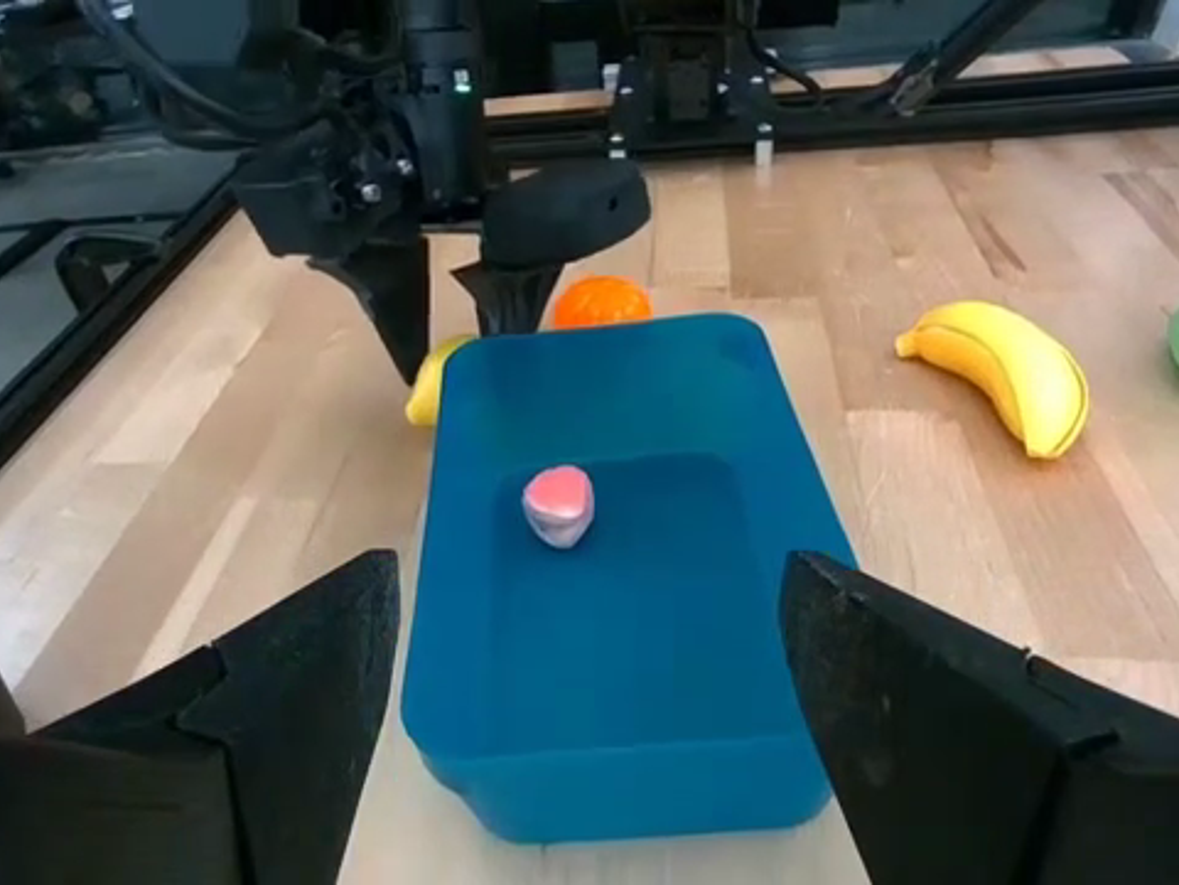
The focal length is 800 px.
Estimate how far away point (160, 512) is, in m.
0.377
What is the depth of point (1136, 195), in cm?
48.3
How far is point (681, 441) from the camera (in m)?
0.351
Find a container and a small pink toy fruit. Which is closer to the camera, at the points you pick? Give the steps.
Container: at (600, 709), depth ≈ 26.7 cm
Small pink toy fruit: at (556, 500), depth ≈ 31.1 cm
Compare the depths: 26.7 < 31.1
Answer: container
